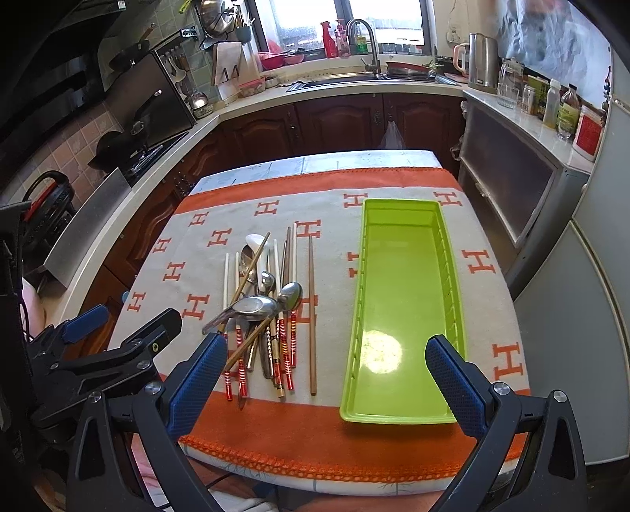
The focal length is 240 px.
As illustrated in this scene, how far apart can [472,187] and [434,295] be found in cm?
86.3

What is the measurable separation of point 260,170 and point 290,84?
841 mm

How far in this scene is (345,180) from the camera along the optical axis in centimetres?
47.6

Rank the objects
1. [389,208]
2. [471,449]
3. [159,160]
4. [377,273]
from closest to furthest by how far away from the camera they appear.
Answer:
1. [471,449]
2. [377,273]
3. [389,208]
4. [159,160]

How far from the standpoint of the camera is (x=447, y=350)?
0.305 feet

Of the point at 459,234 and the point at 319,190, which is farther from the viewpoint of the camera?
the point at 319,190

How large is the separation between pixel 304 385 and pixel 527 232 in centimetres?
69.7

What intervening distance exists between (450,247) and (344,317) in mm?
161

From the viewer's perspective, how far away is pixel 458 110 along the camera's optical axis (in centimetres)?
76.3

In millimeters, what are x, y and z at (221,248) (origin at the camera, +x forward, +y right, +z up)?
(412, -189, 40)

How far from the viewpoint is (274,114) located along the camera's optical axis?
872 mm

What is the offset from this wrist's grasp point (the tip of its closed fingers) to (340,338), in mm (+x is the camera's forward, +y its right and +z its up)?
(150, 17, -44)

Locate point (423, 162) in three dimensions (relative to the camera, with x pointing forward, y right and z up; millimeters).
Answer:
(498, 231, 255)

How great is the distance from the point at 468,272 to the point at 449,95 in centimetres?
90.7

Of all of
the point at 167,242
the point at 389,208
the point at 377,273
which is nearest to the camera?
the point at 377,273

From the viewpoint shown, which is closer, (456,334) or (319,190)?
(456,334)

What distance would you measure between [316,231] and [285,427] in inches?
11.62

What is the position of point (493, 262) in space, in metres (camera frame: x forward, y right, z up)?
(0.304, 0.256, 0.012)

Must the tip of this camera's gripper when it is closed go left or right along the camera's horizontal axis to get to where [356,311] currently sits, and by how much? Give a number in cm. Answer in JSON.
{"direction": "right", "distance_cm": 3.1}

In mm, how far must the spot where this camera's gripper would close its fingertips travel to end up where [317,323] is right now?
169

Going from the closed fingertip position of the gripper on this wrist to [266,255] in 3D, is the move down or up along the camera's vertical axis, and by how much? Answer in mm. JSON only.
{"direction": "up", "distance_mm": 59}

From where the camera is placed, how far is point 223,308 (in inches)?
13.08

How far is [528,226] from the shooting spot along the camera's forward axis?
19.30 inches

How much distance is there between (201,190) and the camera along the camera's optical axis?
0.59 m

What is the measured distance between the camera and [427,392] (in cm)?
22.0

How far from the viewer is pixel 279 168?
570mm

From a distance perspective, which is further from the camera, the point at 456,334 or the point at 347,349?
the point at 347,349
